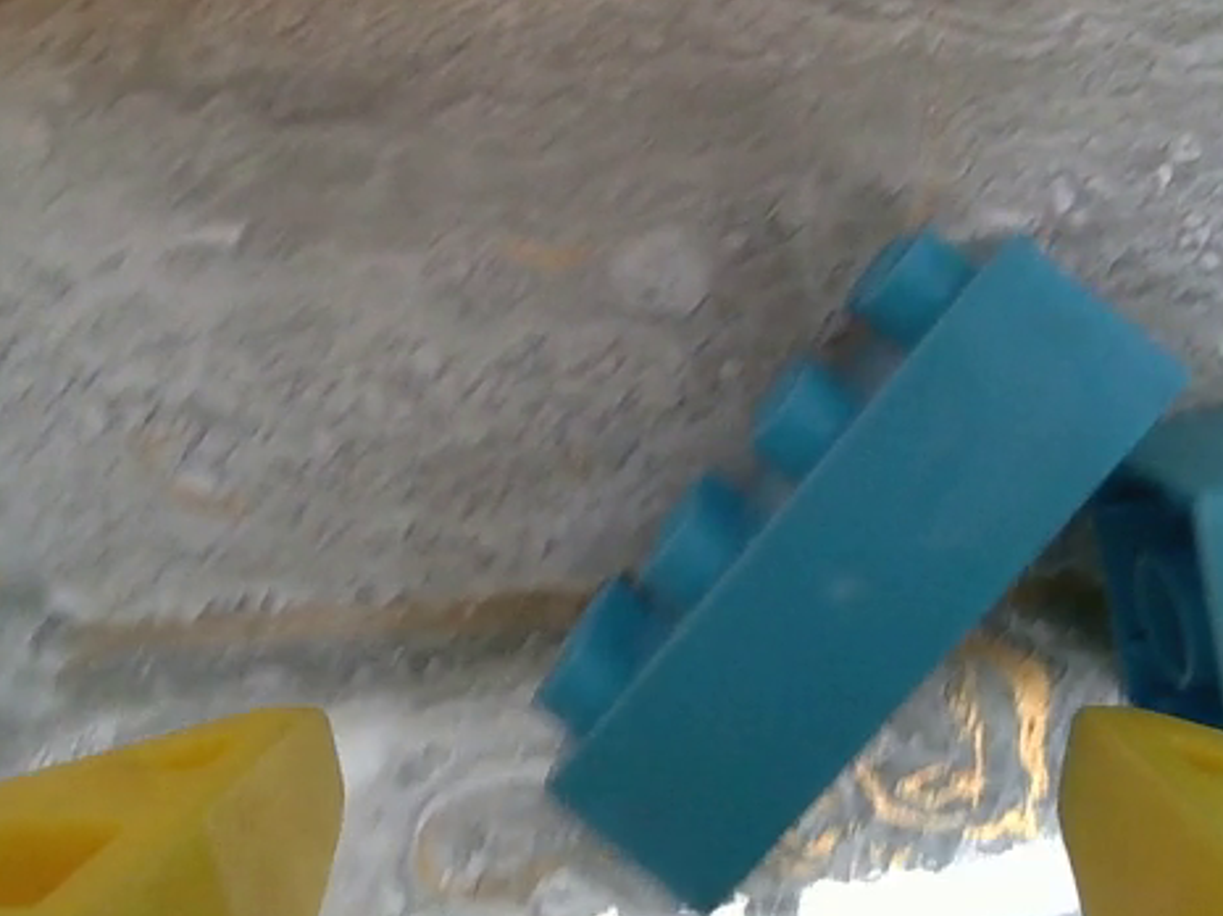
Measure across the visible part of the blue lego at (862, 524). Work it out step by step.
True span ≈ 6.2 cm
Opposite edges: (604, 835), (1067, 279)
Apparent span = √((1067 - 604)² + (835 - 279)²) = 724 px
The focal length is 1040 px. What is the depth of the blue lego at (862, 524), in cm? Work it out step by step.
Distance from the camera = focal length × true span / apparent span = 1040 × 6.2 / 724 = 8.9 cm
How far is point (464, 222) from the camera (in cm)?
11.8
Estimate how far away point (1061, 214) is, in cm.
11.3
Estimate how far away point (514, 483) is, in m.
0.12
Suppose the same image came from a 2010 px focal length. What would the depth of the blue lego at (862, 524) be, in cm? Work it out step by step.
Distance from the camera = focal length × true span / apparent span = 2010 × 6.2 / 724 = 17.2 cm
